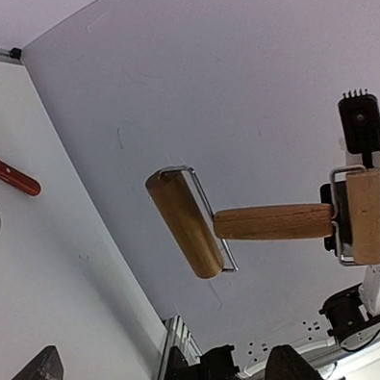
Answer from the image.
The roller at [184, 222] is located 17 centimetres from the end effector's fingertips.
